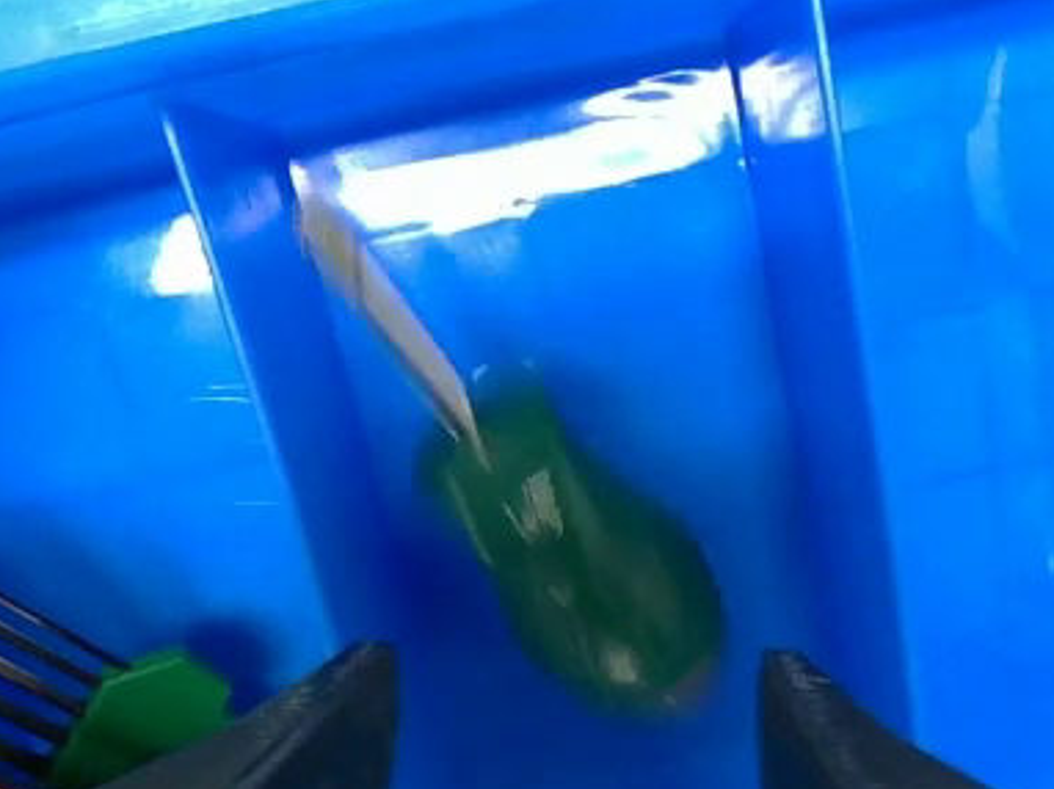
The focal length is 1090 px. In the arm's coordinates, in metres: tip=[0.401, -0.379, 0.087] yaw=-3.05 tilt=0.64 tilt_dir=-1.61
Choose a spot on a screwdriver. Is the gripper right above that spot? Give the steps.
Screwdriver: pixel (611, 597)
Where the gripper would land: (561, 600)
Offset right in the image: about 0.009 m
Offset up in the image: about 0.000 m
Image right, in the arm's axes = (cos(yaw), sin(yaw)) = (cos(-3.05), sin(-3.05)) = (-0.996, -0.091)
Image up, in the arm's axes = (-sin(yaw), cos(yaw)) = (0.091, -0.996)
Move = offset right * image right + offset up * image up = 0.009 * (-0.996, -0.091) + 0.000 * (0.091, -0.996) = (-0.009, -0.001) m
Target = tip + move = (0.401, -0.379) + (-0.009, -0.001) = (0.392, -0.380) m
Distance to move = sqrt((-0.009)^2 + (-0.001)^2) = 0.009 m
Lined up (within 0.02 m)? 0.009 < 0.02, so yes
